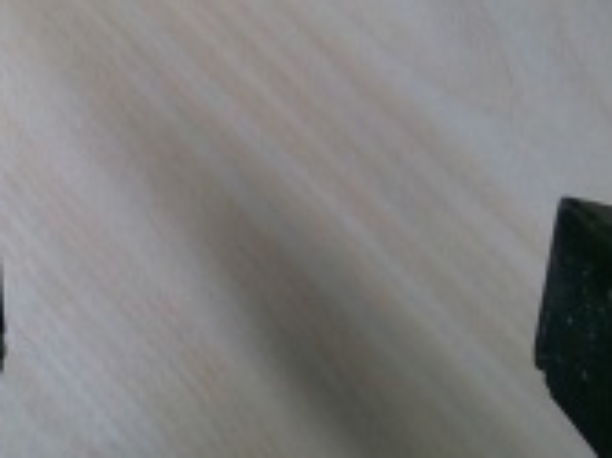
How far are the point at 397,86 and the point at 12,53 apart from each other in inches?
2.94

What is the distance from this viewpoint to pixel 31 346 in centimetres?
15.2

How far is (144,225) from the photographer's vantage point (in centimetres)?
15.2

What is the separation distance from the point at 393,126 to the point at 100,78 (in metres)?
0.06

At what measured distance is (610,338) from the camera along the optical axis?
0.298 feet

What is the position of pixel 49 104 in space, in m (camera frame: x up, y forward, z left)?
(0.024, 0.149, 0.050)

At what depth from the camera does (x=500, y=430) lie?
16.0 cm

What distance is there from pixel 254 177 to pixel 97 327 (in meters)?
0.04

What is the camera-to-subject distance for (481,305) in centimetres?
15.8

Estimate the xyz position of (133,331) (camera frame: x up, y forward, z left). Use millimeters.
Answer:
(-20, 153, 34)

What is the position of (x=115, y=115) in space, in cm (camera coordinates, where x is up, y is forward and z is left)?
(2.2, 15.0, 3.7)

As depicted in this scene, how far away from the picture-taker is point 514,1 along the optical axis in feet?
0.51

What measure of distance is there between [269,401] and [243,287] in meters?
0.02

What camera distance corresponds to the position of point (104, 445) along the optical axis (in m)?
0.15

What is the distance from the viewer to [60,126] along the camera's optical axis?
0.15 meters

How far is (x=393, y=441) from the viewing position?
0.16m

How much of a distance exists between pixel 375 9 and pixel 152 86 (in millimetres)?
45
